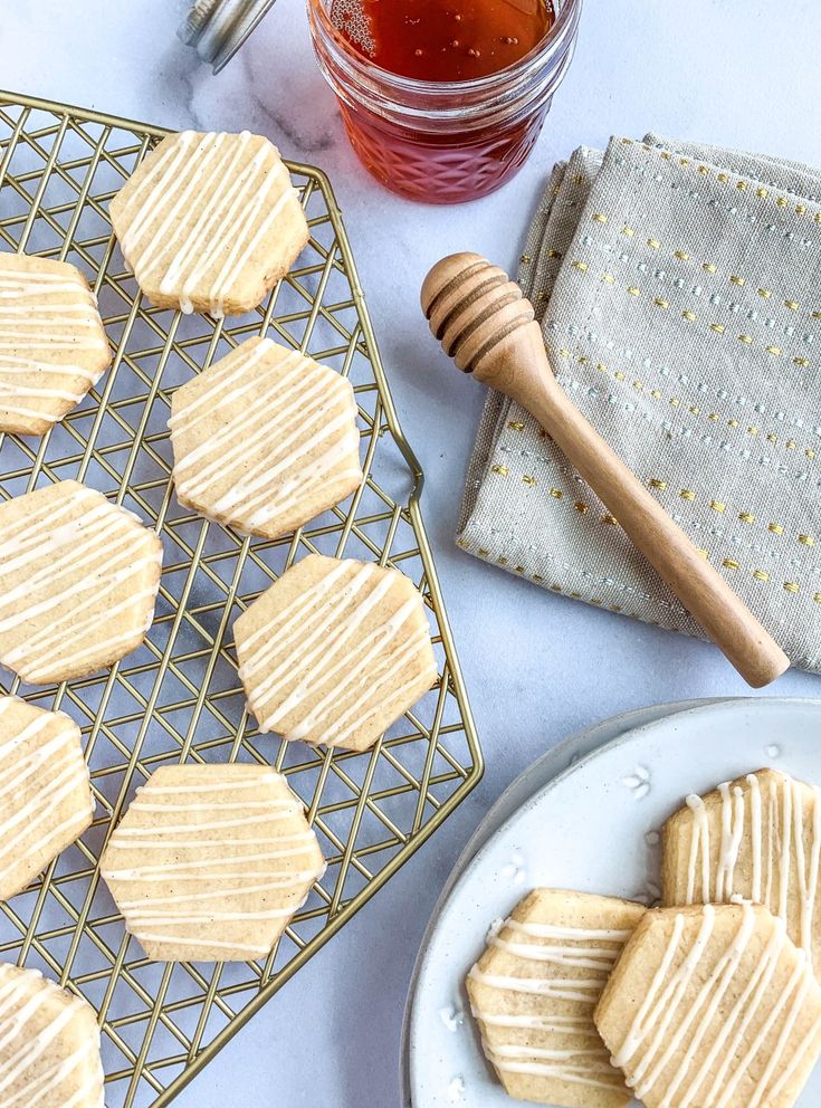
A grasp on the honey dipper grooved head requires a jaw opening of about 2.8cm.
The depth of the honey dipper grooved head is 48.4cm.
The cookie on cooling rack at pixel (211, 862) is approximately 5.9cm in width.
